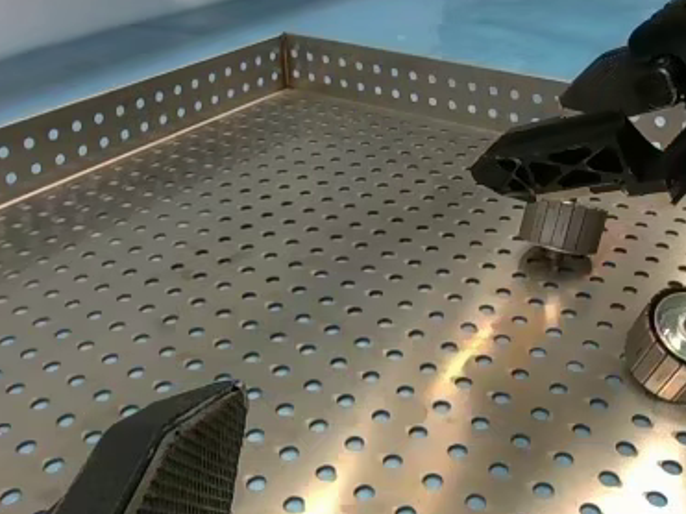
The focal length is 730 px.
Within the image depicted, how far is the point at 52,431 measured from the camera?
0.812 ft

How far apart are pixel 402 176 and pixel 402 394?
0.18 metres

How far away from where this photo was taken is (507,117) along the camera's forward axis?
0.46 meters

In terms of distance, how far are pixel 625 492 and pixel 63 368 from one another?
20.0 centimetres

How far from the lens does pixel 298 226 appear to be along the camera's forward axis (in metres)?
0.36

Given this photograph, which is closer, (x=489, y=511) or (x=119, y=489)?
(x=119, y=489)

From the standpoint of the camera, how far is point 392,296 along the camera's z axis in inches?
12.09

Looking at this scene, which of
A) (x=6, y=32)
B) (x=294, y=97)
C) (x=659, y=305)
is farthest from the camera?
(x=6, y=32)

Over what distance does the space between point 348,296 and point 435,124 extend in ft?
0.67

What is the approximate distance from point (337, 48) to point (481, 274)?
25.7 cm

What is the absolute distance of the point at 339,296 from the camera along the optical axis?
30.9 centimetres

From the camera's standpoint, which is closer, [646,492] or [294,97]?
[646,492]

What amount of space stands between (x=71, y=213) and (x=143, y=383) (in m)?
0.15

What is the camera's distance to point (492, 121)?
462 millimetres

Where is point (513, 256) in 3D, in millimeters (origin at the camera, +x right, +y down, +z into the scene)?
(78, 0, 331)

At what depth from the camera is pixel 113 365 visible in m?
0.28

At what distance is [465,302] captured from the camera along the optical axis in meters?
0.30

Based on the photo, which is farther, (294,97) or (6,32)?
(6,32)

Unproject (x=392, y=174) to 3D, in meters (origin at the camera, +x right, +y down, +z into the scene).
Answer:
(0.029, -0.046, 0.413)

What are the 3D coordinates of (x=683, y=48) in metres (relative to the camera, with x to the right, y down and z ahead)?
(0.101, -0.062, 0.211)

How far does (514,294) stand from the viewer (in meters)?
0.30

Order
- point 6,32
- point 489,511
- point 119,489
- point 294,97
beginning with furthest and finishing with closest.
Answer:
point 6,32
point 294,97
point 489,511
point 119,489
